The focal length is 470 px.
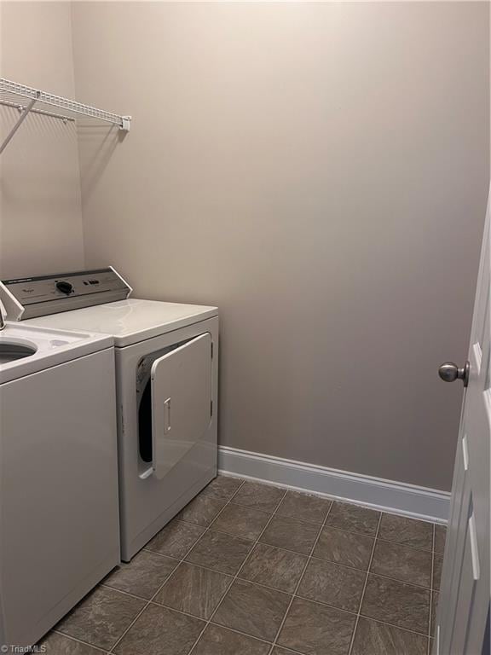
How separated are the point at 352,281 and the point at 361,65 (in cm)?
87

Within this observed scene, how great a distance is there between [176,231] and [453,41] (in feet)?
4.56

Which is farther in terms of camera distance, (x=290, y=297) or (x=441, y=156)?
(x=290, y=297)

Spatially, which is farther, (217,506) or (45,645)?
(217,506)

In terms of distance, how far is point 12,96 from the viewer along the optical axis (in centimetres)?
197

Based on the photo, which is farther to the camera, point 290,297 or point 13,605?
point 290,297

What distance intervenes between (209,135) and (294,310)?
35.6 inches

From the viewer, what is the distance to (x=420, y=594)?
1672 millimetres

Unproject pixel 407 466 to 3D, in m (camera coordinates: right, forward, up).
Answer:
(0.73, 2.11, -0.63)

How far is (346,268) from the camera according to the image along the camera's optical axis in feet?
6.72

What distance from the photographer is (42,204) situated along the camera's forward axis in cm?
228

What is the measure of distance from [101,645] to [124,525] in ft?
1.30

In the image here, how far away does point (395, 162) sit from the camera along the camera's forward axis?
1.90 m

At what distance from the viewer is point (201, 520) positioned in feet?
6.81

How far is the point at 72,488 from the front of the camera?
149 cm

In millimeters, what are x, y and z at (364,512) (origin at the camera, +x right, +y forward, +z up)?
(547, 2154, -850)

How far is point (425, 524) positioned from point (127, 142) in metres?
2.29

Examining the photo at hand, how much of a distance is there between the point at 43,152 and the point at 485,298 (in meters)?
2.10

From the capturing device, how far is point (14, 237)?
2.15 m

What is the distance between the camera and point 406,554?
1879mm

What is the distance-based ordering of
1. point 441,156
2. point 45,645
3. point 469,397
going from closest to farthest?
point 469,397, point 45,645, point 441,156

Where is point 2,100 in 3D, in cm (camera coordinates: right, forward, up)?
(-102, 197, 95)

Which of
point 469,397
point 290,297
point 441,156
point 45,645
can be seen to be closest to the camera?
point 469,397
